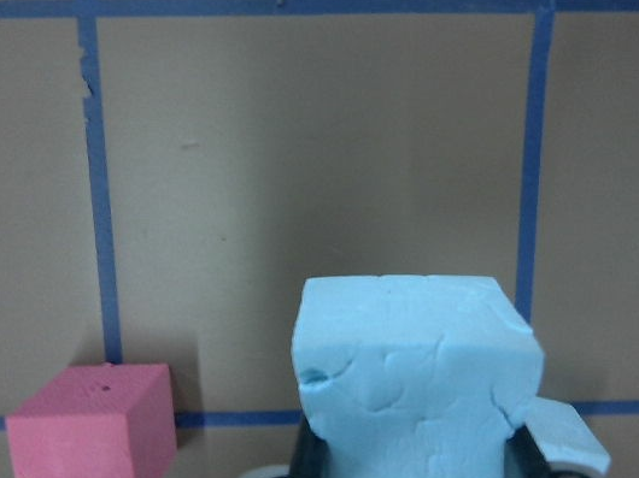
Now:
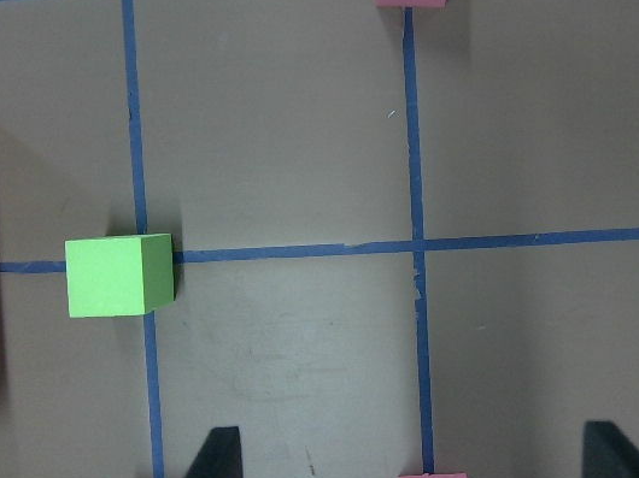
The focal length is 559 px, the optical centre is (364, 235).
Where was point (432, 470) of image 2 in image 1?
[118, 358]
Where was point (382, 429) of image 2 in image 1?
[43, 300]
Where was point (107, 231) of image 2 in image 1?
out of view
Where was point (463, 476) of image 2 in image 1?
[162, 367]
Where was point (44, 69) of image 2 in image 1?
out of view
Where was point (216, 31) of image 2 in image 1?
out of view
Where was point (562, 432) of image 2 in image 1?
hidden
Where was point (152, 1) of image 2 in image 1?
out of view
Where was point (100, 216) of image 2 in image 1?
out of view
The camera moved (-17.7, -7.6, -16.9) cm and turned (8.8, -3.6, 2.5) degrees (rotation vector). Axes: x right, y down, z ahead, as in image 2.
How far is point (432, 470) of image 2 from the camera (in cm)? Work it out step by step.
Same point in image 1: (118, 358)
Lens distortion: small
Without the rotation = (118, 358) rotated by (-8.8, 3.6, -2.5) degrees = (156, 458)
Parallax in x = 156 − 432 = -276 px
Pixels from centre = 156 − 364 = -208 px
Depth = (focal length × move right − pixels from centre × move ahead) ÷ parallax = (559 × (-17.7) − (-208) × (-16.9)) ÷ (-276) = (-9894.3 − 3515.2) ÷ (-276) = -13409.5 ÷ (-276) = 48.6 cm
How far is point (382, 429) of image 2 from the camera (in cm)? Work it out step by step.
Same point in image 1: (43, 300)
Lens distortion: small
Without the rotation = (43, 300) rotated by (-8.8, 3.6, -2.5) degrees = (84, 399)
Parallax in x = 84 − 382 = -298 px
Pixels from centre = 84 − 364 = -280 px
Depth = (focal length × move right − pixels from centre × move ahead) ÷ parallax = (559 × (-17.7) − (-280) × (-16.9)) ÷ (-298) = (-9894.3 − 4732) ÷ (-298) = -14626.3 ÷ (-298) = 49.1 cm
